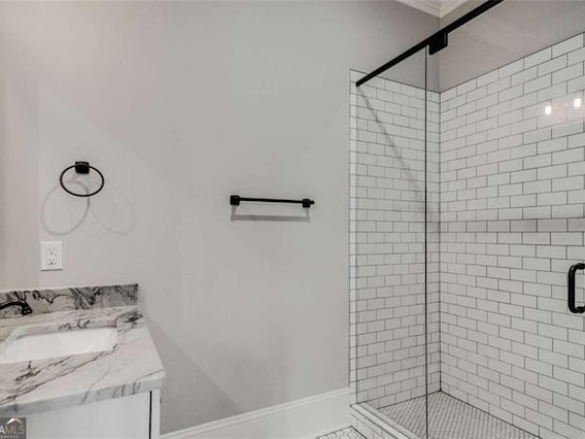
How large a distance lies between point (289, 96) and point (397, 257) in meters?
1.25

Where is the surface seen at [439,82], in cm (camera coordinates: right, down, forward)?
(107, -99, 264)

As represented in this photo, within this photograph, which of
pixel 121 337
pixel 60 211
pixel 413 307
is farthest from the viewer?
pixel 413 307

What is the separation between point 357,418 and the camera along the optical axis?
2226 mm

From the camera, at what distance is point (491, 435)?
2.12m

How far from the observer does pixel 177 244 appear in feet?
6.05

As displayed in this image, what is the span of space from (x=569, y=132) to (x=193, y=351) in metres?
2.35

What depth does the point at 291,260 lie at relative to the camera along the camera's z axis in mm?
2141

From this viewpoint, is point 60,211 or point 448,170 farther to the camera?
point 448,170

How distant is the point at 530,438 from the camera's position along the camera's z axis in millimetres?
2101

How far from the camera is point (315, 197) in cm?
222

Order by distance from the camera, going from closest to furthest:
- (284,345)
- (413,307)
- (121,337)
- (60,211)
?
(121,337)
(60,211)
(284,345)
(413,307)

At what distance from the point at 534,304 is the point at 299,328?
139 cm

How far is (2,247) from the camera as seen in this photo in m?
1.52

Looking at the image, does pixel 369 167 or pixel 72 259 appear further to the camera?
pixel 369 167

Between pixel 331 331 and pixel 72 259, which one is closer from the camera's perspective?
pixel 72 259

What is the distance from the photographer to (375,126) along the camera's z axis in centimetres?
243

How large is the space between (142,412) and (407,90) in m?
2.40

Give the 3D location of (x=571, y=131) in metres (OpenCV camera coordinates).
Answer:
(1.53, -0.48, 1.99)

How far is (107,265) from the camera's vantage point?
66.9 inches

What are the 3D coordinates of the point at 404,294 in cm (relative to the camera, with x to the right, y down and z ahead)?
(76, 51, 246)

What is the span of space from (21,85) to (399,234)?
2195 mm

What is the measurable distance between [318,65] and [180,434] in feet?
7.22
